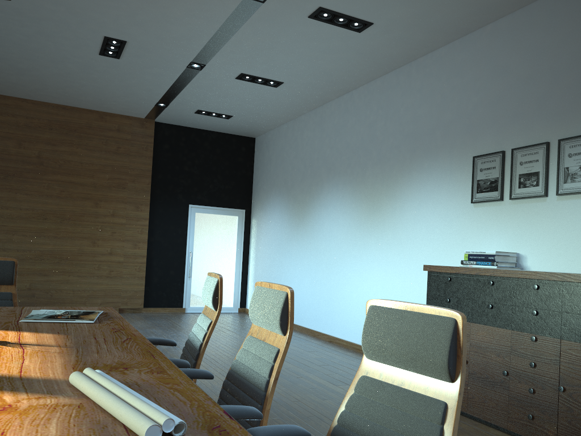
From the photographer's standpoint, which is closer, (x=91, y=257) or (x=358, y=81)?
(x=358, y=81)

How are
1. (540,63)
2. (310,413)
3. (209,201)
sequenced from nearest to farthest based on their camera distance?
(310,413), (540,63), (209,201)

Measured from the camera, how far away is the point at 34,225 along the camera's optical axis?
8746 millimetres

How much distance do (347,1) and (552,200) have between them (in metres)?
2.65

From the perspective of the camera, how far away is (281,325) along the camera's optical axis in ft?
6.86

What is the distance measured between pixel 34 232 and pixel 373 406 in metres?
8.60

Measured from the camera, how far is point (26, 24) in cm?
571

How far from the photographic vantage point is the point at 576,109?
13.8ft

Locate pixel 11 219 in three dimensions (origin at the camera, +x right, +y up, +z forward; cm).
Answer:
(-477, 37, 859)

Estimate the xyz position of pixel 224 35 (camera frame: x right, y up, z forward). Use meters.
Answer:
(-0.75, 2.35, 5.73)

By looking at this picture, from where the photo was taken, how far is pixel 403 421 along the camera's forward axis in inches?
58.5

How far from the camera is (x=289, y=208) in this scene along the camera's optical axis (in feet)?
29.6

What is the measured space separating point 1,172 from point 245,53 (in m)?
5.06

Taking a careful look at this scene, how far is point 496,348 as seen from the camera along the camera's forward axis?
12.8 feet

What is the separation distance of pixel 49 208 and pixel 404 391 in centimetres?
870

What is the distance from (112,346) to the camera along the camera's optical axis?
2.27m

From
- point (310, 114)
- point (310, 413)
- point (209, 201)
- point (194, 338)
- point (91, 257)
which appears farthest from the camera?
point (209, 201)

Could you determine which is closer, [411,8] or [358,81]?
[411,8]

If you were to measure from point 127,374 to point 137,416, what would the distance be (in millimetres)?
596

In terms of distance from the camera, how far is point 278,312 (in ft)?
6.91

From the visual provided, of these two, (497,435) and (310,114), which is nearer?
(497,435)

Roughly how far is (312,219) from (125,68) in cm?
356

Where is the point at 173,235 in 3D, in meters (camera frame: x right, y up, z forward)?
(-2.30, 0.12, 9.92)
